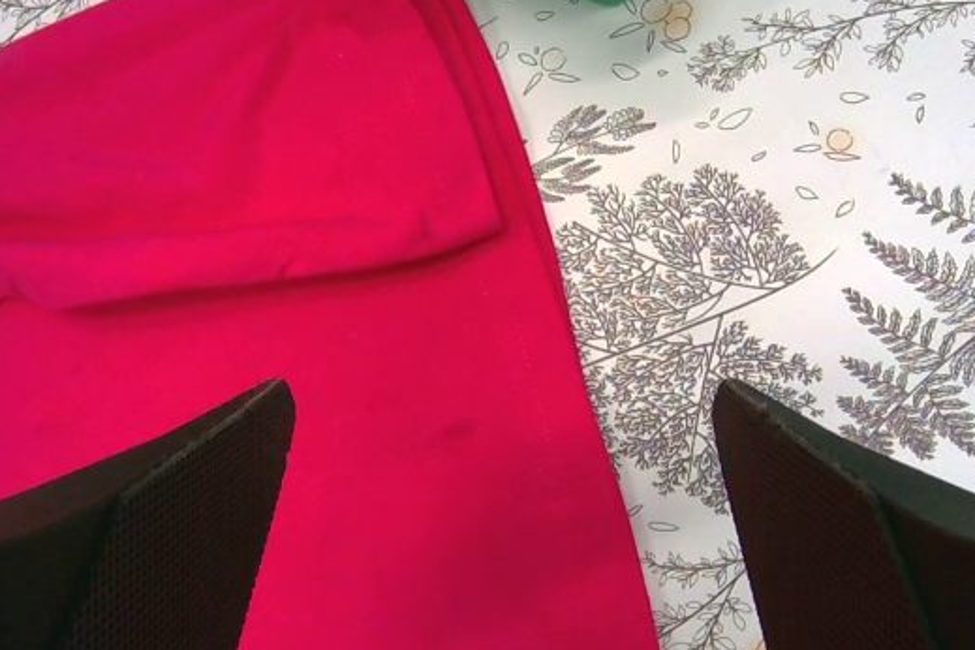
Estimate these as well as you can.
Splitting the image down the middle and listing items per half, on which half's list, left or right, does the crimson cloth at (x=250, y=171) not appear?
right
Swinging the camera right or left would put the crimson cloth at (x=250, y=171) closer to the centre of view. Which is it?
left
